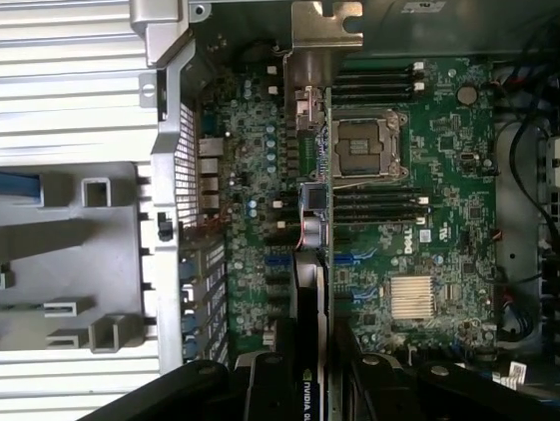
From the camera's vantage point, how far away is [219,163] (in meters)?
0.395

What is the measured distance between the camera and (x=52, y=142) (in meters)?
0.441

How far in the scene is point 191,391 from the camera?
9.9 cm

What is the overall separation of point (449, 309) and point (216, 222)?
0.261 m

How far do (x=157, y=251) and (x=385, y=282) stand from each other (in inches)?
9.72

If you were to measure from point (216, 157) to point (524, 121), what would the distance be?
0.295 m

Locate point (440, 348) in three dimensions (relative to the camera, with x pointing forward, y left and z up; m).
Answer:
(0.412, -0.170, -0.146)

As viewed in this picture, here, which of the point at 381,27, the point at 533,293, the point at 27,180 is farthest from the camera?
the point at 533,293

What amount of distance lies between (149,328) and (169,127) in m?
0.263

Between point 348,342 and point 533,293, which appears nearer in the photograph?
point 348,342

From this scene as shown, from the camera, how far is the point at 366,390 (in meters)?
0.099

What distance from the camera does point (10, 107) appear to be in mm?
442

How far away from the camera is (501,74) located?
1.324 ft

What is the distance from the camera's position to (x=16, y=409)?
17.95 inches

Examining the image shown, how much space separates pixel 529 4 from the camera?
0.281 metres

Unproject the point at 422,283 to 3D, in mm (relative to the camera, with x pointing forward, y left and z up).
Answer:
(408, -149, -76)

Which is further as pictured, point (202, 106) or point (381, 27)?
point (202, 106)
